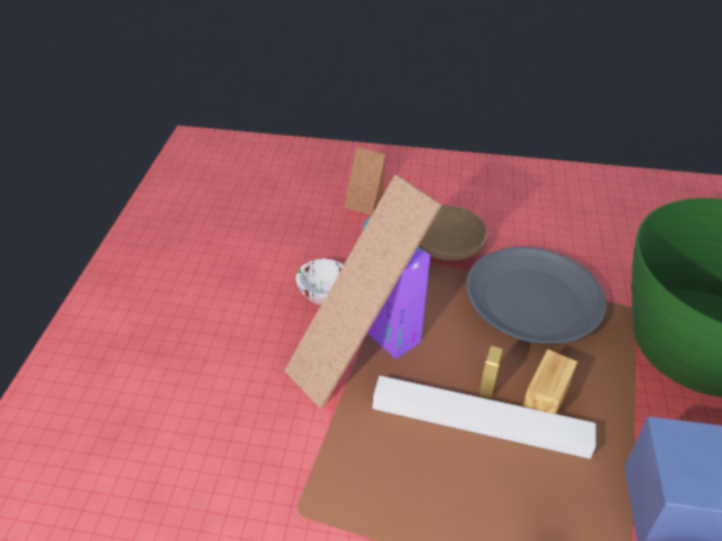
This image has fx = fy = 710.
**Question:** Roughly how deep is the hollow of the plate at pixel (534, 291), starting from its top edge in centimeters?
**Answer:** 1.5

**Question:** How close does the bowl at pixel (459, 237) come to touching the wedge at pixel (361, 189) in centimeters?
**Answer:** 6.9

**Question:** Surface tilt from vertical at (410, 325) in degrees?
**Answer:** 0

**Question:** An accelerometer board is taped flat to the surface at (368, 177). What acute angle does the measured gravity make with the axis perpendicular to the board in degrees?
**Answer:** 61

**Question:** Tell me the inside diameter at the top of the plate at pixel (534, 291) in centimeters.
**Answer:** 15.3

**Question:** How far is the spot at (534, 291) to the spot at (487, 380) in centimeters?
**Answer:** 17.9

